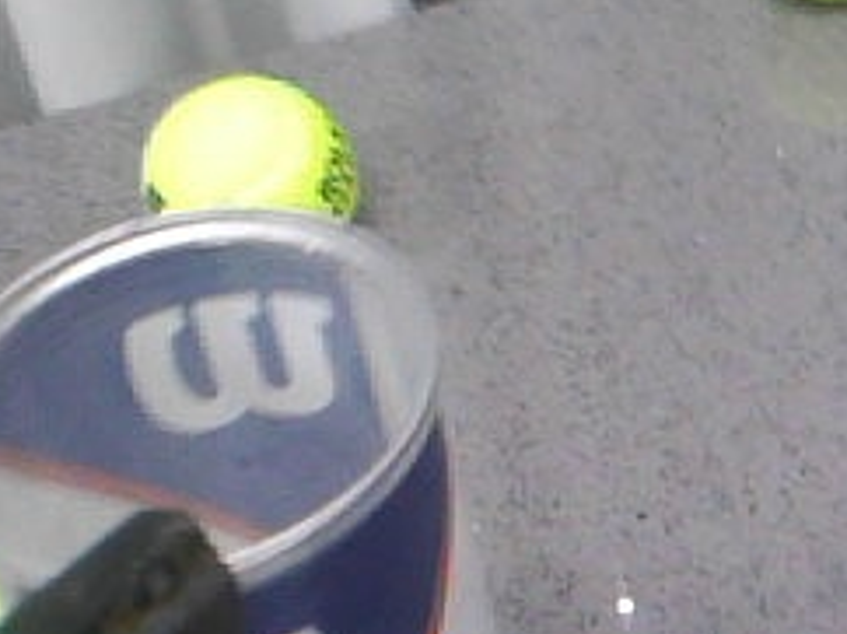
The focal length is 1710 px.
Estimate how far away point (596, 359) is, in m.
0.54
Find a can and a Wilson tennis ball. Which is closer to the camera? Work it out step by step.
Can: pixel (222, 366), depth ≈ 28.7 cm
Wilson tennis ball: pixel (243, 138), depth ≈ 53.9 cm
Comparison: 28.7 < 53.9
Closer to the camera: can
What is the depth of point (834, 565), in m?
0.47
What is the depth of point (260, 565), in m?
0.23
